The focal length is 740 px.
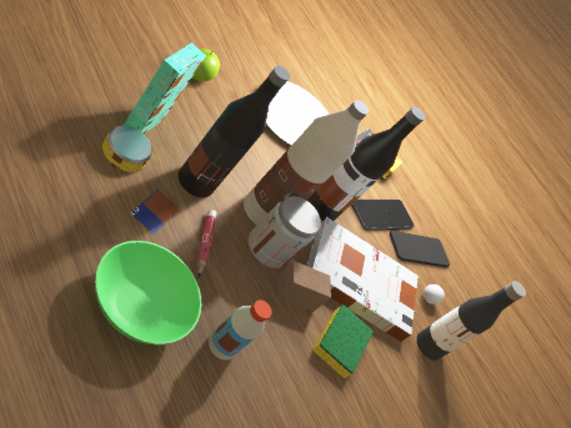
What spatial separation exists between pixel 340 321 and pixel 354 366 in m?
0.084

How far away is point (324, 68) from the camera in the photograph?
6.031ft

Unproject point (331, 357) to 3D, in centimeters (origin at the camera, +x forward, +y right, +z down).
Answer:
(128.1, 7.7, 24.4)

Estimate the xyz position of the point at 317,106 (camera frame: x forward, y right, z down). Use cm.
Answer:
(170.2, 7.4, -24.7)

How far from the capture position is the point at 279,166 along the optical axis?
1318 mm

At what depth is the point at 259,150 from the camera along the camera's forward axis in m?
1.518

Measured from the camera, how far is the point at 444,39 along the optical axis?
7.577 feet

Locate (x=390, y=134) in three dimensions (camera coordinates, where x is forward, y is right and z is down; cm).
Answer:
(136.1, 18.9, -14.6)

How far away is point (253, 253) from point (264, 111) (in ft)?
0.886

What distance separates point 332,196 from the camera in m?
1.454

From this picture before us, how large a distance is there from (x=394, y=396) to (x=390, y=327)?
0.424 ft

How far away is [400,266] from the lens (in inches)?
59.31

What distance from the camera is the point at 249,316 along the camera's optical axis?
111.0 cm

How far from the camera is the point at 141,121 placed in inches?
51.63

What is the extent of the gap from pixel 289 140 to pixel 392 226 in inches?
11.31

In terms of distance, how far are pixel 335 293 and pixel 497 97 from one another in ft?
3.786

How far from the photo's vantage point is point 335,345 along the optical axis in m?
1.293
